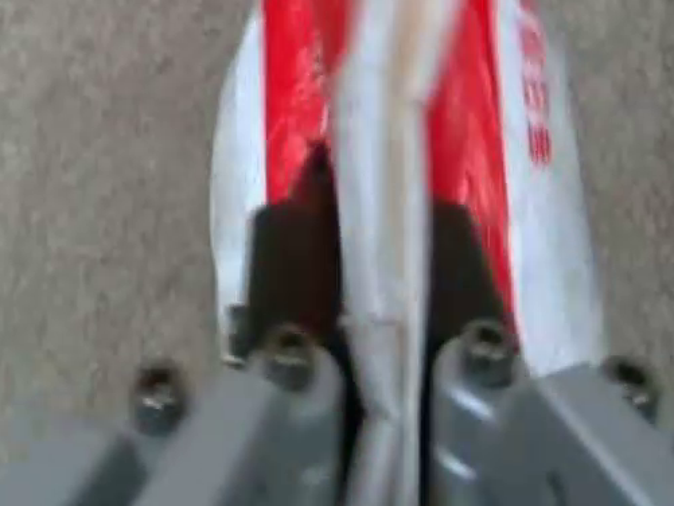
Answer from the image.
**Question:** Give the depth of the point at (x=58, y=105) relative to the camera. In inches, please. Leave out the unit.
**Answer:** 6.7

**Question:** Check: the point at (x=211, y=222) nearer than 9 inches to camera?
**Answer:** yes

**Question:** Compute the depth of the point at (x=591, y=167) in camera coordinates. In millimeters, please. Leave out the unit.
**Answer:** 163

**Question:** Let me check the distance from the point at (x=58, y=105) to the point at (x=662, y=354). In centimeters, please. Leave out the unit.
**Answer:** 15.7

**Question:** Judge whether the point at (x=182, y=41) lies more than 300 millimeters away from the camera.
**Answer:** no

